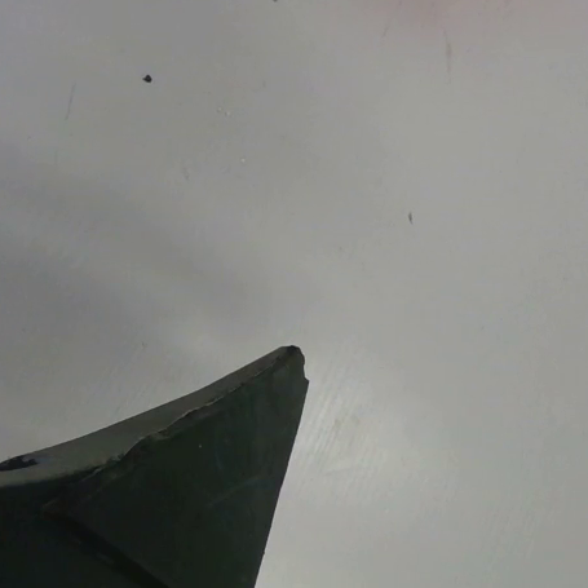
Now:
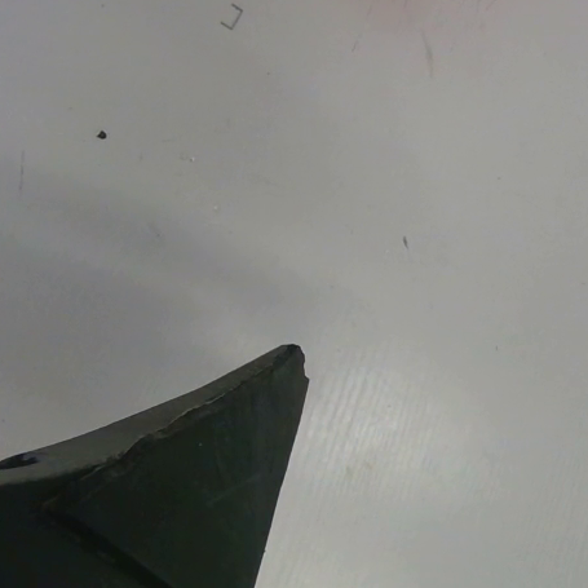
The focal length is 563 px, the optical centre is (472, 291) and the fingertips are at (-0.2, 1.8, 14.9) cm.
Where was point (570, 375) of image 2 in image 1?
[549, 368]
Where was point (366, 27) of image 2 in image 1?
[395, 19]
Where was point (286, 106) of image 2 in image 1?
[316, 79]
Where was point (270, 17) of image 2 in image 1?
out of view
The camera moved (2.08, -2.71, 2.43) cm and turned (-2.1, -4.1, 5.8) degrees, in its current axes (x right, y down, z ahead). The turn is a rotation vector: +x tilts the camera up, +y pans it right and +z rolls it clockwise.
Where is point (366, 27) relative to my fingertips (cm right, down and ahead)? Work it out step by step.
In image 1: (395, 19)
Lens distortion: small
Corrected for the turn = (395, 19) rotated by (2.1, 4.1, -5.8) degrees = (406, 3)
Shift in x = 406 - 366 = 40 px
Pixels from centre = 406 - 472 = -66 px
Depth = (focal length · move right - pixels from centre · move ahead) / shift = (563 · 2.08 - (-66) · 2.43) / 40 = (1171.04 - (-160.38)) / 40 = 1331.42 / 40 = 33.3 cm
Right of the camera = (x - centre x) · depth / focal length = (366 - 472) · 33.3 / 563 = -6.3 cm
Down from the camera = (y - centre y) · depth / focal length = (27 - 291) · 33.3 / 563 = -15.6 cm
From the fingertips = (right, down, depth) - fingertips = (-6.3, -15.6, 33.3) - (-0.2, 1.8, 14.9) = (-6.1, -17.4, 18.4) cm
If I closed now, would that point be between the fingertips? no
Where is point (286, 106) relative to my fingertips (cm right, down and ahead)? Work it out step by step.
In image 1: (316, 79)
Lens distortion: small
Corrected for the turn = (316, 79) rotated by (2.1, 4.1, -5.8) degrees = (335, 74)
Shift in x = 335 - 286 = 49 px
Pixels from centre = 335 - 472 = -137 px
Depth = (focal length · move right - pixels from centre · move ahead) / shift = (563 · 2.08 - (-137) · 2.43) / 49 = (1171.04 - (-332.91)) / 49 = 1503.95 / 49 = 30.7 cm
Right of the camera = (x - centre x) · depth / focal length = (286 - 472) · 30.7 / 563 = -10.1 cm
Down from the camera = (y - centre y) · depth / focal length = (106 - 291) · 30.7 / 563 = -10.1 cm
From the fingertips = (right, down, depth) - fingertips = (-10.1, -10.1, 30.7) - (-0.2, 1.8, 14.9) = (-9.9, -11.9, 15.8) cm
If I closed now, would that point be between the fingertips? no
